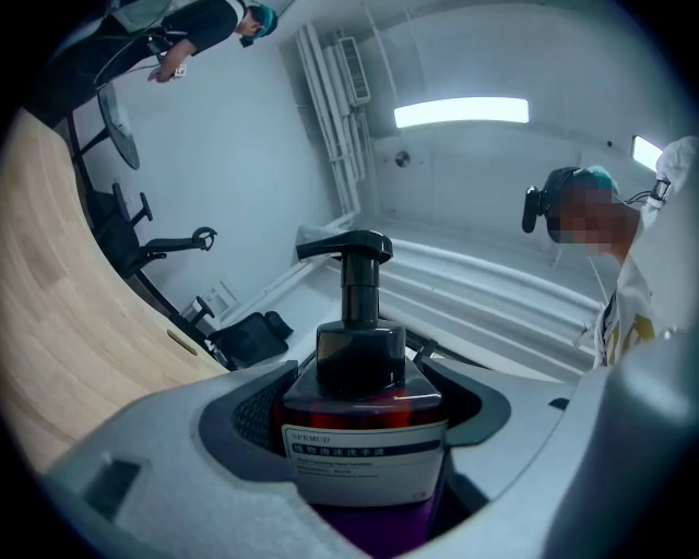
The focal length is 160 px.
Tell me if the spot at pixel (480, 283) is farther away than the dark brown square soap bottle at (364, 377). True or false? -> True.
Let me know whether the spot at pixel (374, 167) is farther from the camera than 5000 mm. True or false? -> False.
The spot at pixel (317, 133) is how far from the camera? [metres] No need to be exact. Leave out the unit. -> 1.87
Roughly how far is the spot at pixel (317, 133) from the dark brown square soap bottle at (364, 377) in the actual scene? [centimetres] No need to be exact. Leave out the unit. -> 283
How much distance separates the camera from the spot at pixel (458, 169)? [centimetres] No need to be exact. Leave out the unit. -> 156
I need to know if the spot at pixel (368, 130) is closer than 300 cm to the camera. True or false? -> True.
